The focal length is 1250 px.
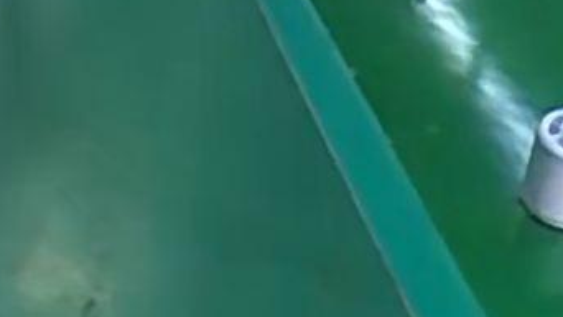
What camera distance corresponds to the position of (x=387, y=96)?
3.855 ft

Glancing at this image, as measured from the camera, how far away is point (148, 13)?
37.23 inches

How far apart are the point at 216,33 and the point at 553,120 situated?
253mm

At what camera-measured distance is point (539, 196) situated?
816mm

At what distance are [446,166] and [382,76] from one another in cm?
10.4

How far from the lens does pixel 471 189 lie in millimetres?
1170

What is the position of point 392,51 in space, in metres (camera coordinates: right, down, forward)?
(0.103, -0.099, 1.163)

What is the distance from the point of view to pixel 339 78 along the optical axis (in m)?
0.95

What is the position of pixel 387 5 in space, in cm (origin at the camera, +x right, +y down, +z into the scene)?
(9.7, -14.1, 115.1)

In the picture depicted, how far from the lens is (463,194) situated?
117.1 cm

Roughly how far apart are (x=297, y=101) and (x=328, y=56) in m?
0.11

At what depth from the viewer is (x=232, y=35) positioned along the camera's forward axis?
89.7 cm

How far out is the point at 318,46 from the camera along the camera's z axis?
959 millimetres

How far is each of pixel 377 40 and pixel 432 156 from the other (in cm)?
12.1

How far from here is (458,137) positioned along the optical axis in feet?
3.80

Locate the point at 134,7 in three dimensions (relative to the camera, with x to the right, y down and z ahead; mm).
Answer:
(-114, -117, 959)
